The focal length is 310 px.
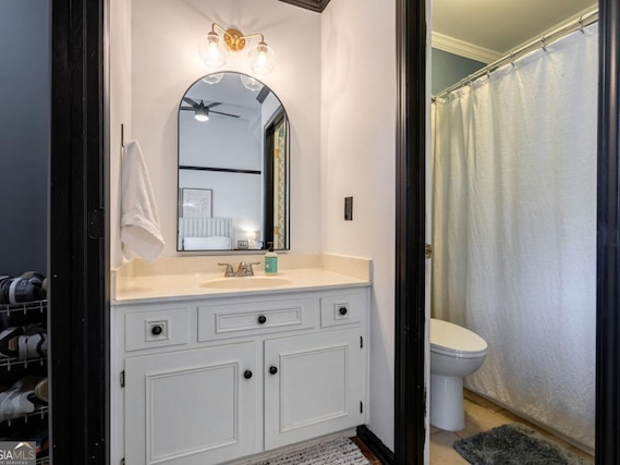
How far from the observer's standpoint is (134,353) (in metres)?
1.21

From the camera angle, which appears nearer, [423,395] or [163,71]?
[423,395]

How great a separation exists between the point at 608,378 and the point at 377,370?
964 mm

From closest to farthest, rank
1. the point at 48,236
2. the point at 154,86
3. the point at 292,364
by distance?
the point at 48,236
the point at 292,364
the point at 154,86

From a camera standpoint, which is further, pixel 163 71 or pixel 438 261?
pixel 438 261

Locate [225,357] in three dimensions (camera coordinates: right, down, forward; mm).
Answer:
(-361, 534, 1340)

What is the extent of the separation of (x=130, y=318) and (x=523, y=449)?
1940mm

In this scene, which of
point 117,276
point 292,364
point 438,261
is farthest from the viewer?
point 438,261

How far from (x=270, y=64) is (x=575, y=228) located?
6.39 feet

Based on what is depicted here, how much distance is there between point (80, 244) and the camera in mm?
947

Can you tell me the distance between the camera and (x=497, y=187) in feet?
6.48

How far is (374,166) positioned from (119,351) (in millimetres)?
1360

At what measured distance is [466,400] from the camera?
81.0 inches

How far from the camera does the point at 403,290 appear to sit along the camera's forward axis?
4.49 ft

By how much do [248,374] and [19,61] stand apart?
56.9 inches

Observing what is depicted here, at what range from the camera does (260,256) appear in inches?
78.0

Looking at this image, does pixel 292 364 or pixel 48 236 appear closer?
pixel 48 236

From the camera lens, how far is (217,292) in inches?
51.9

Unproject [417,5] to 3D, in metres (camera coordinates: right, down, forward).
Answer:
(0.46, -0.97, 1.33)

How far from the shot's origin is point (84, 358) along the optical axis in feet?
3.18

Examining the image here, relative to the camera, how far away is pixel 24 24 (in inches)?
43.1

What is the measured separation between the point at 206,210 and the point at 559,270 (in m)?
2.00

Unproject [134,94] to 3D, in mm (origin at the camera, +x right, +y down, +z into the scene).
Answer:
(-942, -744, 1699)
